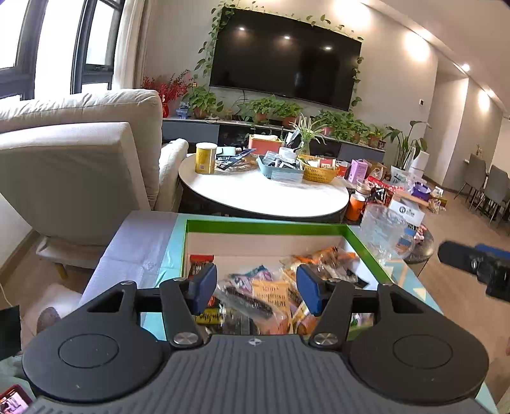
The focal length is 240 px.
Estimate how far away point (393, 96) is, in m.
2.438
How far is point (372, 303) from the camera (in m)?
0.086
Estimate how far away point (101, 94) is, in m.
0.451
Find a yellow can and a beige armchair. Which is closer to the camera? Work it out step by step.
Yellow can: pixel (206, 150), depth ≈ 91.1 cm
Beige armchair: pixel (83, 160), depth ≈ 40.9 cm
Depths: 40.9 < 91.1
Closer to the camera: beige armchair
